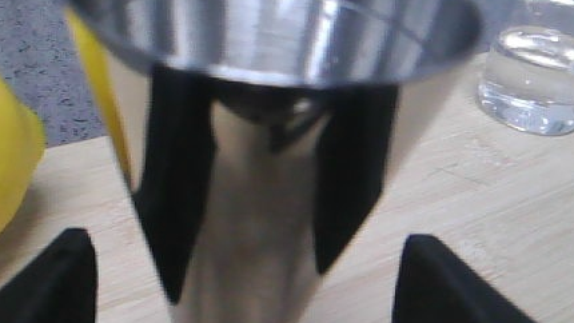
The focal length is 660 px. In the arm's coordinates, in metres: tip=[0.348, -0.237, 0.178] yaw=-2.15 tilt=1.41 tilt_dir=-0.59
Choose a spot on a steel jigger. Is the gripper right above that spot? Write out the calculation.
Steel jigger: at (264, 198)
Spot straight below the gripper: (249, 276)
Error right in the image ≈ -0.004 m
Error up in the image ≈ -0.036 m, after correcting for the viewing angle (in raw pixels, the point is above the landing spot)
Image right, in the arm's axes = (cos(yaw), sin(yaw)) = (cos(-2.15), sin(-2.15)) = (-0.547, -0.837)
Image up, in the arm's axes = (-sin(yaw), cos(yaw)) = (0.837, -0.547)
Move = error right * image right + error up * image up = -0.004 * (-0.547, -0.837) + (-0.036) * (0.837, -0.547) = (-0.028, 0.023) m
Goal = tip + move = (0.348, -0.237) + (-0.028, 0.023) = (0.320, -0.214) m
Distance to move = sqrt((-0.028)^2 + 0.023^2) = 0.036 m
Lined up (within 0.02 m)? 0.036 >= 0.02, so no
